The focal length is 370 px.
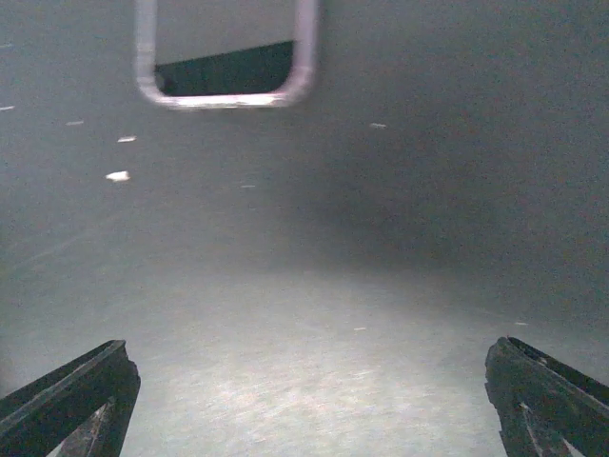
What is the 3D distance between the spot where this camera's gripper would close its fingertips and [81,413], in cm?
5.2

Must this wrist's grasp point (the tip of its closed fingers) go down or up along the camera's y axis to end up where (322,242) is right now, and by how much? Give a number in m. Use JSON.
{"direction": "up", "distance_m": 0.028}

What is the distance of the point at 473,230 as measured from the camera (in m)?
0.138

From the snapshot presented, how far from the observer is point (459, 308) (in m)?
0.140

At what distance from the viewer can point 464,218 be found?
13.9 centimetres

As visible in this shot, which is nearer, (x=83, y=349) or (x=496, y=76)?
(x=496, y=76)

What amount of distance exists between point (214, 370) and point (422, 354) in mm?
91

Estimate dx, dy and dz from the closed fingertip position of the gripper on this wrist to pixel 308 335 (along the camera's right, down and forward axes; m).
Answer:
(0.001, 0.011, 0.060)

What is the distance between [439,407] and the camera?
0.470 ft

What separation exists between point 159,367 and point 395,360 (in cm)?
10.9

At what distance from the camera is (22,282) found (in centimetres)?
19.6

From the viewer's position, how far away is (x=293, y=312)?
15.7 cm

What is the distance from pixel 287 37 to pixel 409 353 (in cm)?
13.3

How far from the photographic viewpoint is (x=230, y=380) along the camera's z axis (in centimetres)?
16.6

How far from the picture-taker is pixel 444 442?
14.3cm

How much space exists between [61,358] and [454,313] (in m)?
0.192

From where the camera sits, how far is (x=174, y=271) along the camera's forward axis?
17.2 centimetres

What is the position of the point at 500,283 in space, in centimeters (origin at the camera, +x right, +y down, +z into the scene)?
(7.4, 2.0, 13.6)

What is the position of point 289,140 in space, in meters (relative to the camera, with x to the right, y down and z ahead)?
(-0.005, -0.037, 0.156)

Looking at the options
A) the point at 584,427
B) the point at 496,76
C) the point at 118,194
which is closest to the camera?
the point at 584,427

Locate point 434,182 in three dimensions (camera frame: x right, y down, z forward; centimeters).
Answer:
(5.1, -1.8, 14.1)

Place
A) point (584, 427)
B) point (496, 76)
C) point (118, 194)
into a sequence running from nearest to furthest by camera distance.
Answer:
point (584, 427) → point (496, 76) → point (118, 194)

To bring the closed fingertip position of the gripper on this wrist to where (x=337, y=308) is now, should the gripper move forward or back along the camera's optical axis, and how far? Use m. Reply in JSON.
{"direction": "forward", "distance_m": 0.057}

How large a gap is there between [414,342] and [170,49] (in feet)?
0.519

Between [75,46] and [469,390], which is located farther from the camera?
[75,46]

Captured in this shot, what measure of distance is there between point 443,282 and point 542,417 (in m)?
0.071
